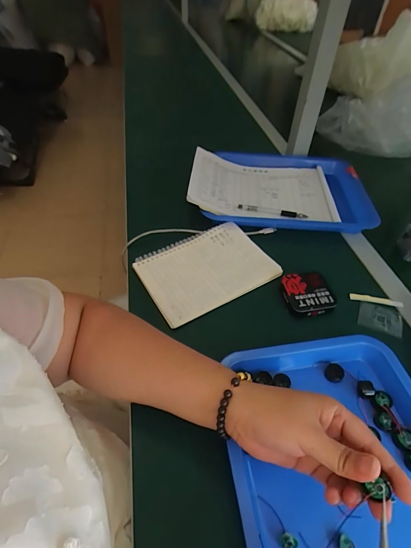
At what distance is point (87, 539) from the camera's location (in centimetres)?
21.4

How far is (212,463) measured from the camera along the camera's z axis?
308 millimetres

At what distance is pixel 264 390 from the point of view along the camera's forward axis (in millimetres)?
285

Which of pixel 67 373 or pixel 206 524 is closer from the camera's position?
pixel 206 524

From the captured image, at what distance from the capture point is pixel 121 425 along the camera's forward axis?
435 millimetres

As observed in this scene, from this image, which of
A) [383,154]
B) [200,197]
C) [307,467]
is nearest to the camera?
[307,467]

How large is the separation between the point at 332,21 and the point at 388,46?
0.669 m

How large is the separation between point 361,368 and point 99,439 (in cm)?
33.1

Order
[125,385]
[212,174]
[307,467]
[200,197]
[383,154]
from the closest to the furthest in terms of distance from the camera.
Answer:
1. [307,467]
2. [125,385]
3. [200,197]
4. [212,174]
5. [383,154]

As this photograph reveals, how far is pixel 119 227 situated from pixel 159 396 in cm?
159.1

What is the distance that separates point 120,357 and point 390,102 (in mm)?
827

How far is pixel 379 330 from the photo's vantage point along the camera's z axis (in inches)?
17.22

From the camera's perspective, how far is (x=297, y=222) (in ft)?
1.846

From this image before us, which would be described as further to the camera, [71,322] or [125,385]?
[71,322]

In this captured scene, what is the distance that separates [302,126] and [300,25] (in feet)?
4.478

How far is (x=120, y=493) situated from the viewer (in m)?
0.326

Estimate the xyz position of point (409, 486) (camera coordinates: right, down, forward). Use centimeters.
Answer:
(15.1, 15.7, 22.9)

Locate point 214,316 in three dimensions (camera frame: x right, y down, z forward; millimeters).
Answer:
(13, 61, 447)

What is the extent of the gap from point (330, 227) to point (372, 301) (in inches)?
6.19

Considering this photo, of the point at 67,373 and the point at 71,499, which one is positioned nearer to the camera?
the point at 71,499

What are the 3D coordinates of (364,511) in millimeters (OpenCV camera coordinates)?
(148, 220, 287)

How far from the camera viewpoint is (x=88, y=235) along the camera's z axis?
182.7 cm

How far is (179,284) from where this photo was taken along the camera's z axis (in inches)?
18.86
